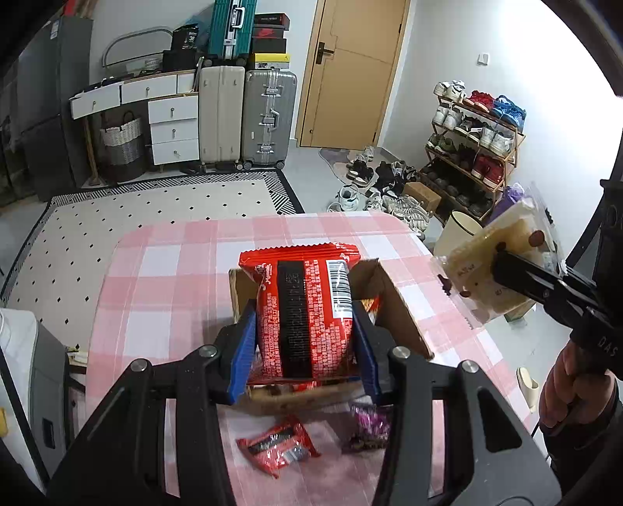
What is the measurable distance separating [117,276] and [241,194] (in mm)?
1493

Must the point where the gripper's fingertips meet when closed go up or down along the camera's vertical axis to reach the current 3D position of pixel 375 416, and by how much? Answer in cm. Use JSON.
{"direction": "down", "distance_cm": 20.0}

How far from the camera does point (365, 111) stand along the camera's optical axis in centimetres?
304.1

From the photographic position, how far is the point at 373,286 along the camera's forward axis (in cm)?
40.6

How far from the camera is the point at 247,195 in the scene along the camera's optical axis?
1.827 metres

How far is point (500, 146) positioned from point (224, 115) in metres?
2.405

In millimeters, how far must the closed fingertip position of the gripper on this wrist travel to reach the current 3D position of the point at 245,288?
245

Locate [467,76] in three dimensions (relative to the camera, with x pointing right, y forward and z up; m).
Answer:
(1.829, 1.733, 1.917)

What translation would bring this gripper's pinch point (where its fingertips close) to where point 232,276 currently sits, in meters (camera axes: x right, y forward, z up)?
(-0.102, 0.192, -0.008)

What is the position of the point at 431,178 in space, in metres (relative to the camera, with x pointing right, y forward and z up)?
(1.327, 2.220, 0.706)

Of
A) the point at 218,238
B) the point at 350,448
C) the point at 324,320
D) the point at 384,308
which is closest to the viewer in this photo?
the point at 324,320

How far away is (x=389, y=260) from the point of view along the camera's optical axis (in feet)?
1.993

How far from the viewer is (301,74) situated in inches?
95.28

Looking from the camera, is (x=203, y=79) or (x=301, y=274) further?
(x=203, y=79)

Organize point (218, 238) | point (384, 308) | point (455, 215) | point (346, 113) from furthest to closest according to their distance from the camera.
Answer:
point (346, 113)
point (455, 215)
point (218, 238)
point (384, 308)

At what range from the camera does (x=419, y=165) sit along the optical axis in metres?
2.867

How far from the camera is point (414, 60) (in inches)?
94.09

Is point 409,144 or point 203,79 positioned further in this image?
point 409,144

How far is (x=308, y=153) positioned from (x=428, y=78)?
1994 mm

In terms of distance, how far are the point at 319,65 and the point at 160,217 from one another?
8.372 ft

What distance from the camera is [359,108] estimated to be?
9.745 feet

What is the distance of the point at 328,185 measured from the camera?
7.348 ft

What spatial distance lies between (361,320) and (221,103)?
225.3cm

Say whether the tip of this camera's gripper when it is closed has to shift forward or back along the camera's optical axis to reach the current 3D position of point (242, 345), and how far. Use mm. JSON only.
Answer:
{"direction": "back", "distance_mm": 46}

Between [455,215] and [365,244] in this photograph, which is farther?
[455,215]

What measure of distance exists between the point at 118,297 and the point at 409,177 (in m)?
2.793

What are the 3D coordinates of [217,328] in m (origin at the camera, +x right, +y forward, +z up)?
(-0.155, 0.383, -0.146)
